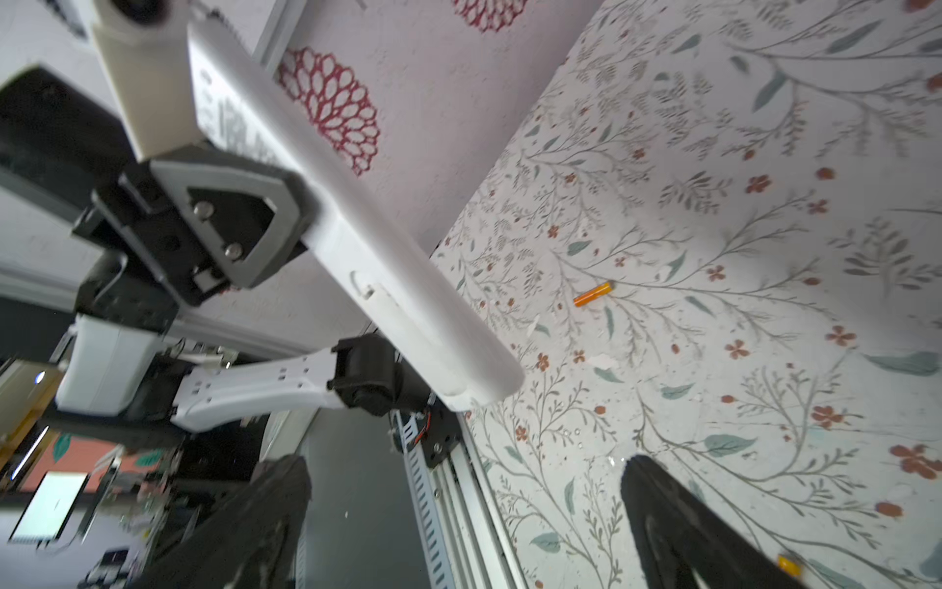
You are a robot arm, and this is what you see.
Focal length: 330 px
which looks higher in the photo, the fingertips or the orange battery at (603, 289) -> In the photo, the orange battery at (603, 289) appears higher than the fingertips.
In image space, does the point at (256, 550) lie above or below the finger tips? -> In the camera image, the point at (256, 550) is below the finger tips.
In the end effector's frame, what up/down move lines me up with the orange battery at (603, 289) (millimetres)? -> Go 72 mm down.
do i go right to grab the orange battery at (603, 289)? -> Yes
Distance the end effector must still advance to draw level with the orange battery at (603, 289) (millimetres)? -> 245 mm along the approach axis.
